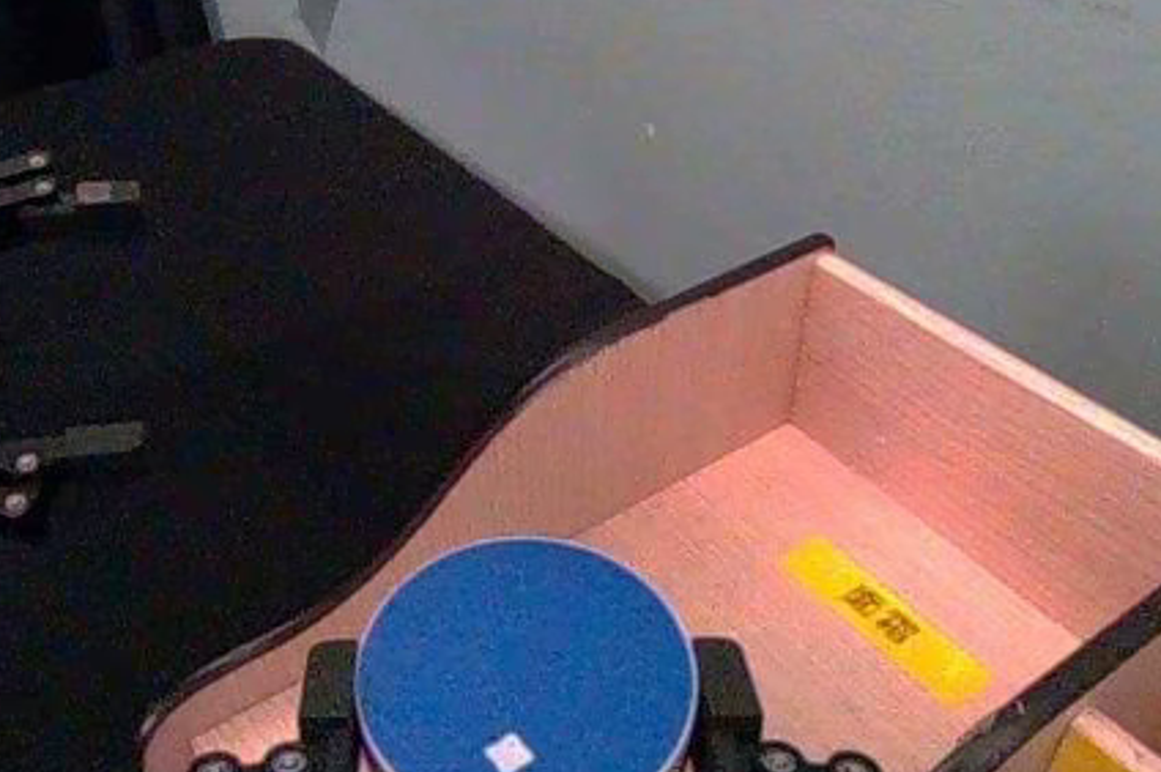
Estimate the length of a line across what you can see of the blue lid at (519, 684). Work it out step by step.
Physical span ≈ 4.7 cm
Endpoints: (359, 716), (692, 650)
Span in pixels = √((692 − 359)² + (716 − 650)²) = 339 px
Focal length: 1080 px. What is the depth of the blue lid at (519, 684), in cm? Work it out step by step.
Depth = focal length × physical span ÷ span in pixels = 1080 × 4.7 ÷ 339 = 15.0 cm
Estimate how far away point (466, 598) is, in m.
0.16
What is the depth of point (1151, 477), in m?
0.20
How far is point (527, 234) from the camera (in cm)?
53.6
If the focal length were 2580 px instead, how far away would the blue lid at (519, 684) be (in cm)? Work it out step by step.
Depth = focal length × physical span ÷ span in pixels = 2580 × 4.7 ÷ 339 = 35.8 cm
